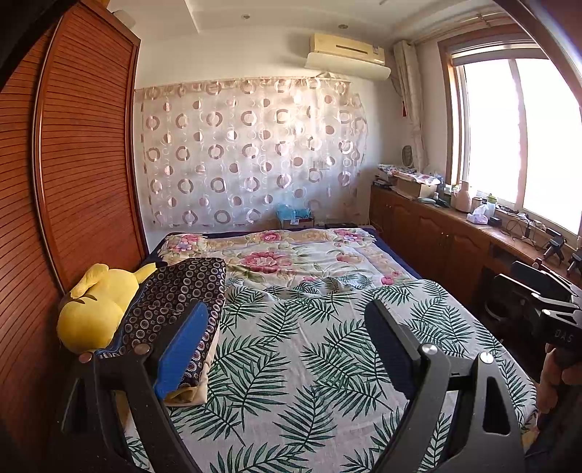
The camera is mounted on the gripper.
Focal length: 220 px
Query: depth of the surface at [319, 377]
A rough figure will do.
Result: It's about 0.29 m away.
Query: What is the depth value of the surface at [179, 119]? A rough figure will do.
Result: Maybe 1.63 m.
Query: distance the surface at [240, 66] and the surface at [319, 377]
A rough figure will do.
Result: About 2.22 m, straight-line.
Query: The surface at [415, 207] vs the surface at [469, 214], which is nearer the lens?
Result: It looks like the surface at [469, 214] is nearer.
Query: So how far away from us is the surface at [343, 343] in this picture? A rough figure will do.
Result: Somewhere near 0.35 m.
